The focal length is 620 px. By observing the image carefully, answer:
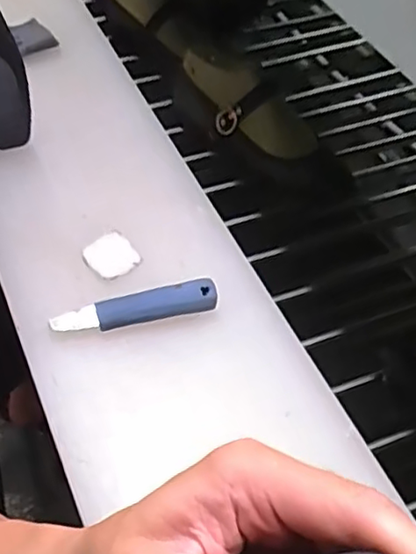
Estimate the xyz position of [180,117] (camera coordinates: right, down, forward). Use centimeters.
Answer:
(-4.0, -21.7, 89.6)

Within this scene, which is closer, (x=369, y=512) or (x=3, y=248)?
(x=369, y=512)

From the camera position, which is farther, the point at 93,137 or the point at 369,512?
the point at 93,137

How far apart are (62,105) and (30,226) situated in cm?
22.2

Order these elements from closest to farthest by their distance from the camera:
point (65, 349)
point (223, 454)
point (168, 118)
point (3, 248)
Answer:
point (223, 454) → point (65, 349) → point (3, 248) → point (168, 118)

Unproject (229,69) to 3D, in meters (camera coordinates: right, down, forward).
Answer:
(0.024, -0.244, 0.788)

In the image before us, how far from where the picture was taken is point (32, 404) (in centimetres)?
124.9

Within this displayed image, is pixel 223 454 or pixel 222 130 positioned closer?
pixel 223 454

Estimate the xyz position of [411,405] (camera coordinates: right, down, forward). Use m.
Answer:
(0.199, 0.127, 0.609)

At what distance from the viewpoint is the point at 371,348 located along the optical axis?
62.5 centimetres

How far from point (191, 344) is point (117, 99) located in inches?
16.77

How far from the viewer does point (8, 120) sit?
2.512ft

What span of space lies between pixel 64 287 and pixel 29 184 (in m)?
0.175

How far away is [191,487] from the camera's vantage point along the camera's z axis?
0.684 feet

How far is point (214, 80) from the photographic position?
810 mm

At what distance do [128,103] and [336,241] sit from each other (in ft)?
1.093

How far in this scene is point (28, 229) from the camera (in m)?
0.670

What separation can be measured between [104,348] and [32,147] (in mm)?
303

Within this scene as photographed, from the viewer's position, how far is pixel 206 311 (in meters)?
0.586

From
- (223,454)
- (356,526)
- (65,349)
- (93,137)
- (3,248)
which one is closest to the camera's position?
(356,526)

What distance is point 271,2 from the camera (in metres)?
1.112

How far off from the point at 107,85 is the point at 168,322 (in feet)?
1.479

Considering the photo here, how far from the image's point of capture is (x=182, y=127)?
891 mm
